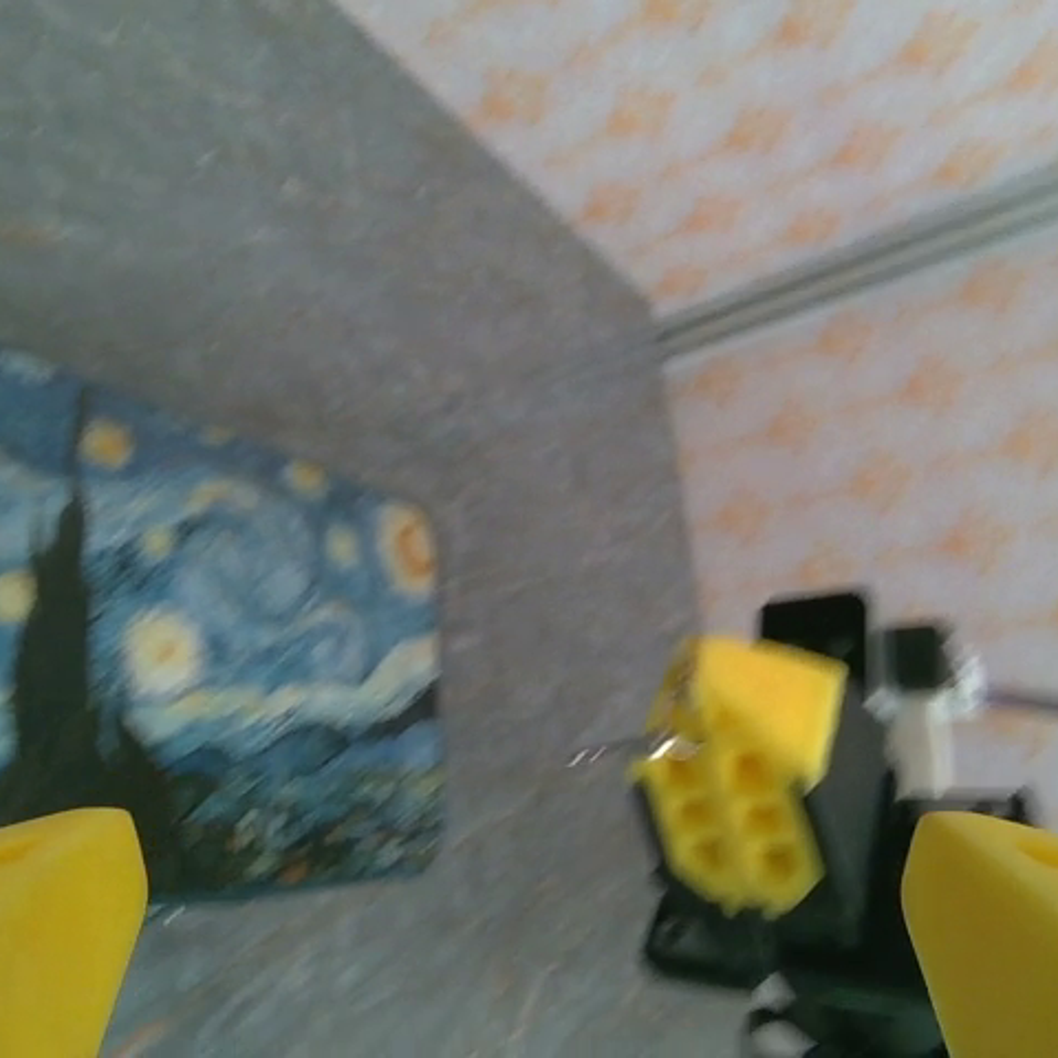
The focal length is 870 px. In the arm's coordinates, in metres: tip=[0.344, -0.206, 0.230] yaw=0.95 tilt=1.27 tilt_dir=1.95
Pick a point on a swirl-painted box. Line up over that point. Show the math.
Swirl-painted box: at (98, 600)
Spot straight below the gripper: left of the picture
Error right in the picture ≈ 0.025 m
Error up in the picture ≈ 0.070 m
Picture right, in the arm's axes = (cos(yaw), sin(yaw)) = (cos(0.95), sin(0.95)) = (0.582, 0.813)
Picture up, in the arm's axes = (-sin(yaw), cos(yaw)) = (-0.813, 0.582)
Move = error right × picture right + error up × picture up = 0.025 × (0.582, 0.813) + 0.070 × (-0.813, 0.582) = (-0.042, 0.061) m
Goal = tip + move = (0.344, -0.206) + (-0.042, 0.061) = (0.302, -0.145) m
Distance to move = √((-0.042)² + 0.061²) = 0.074 m
Lined up before the move (within 0.02 m)? 0.074 ≥ 0.02, so no
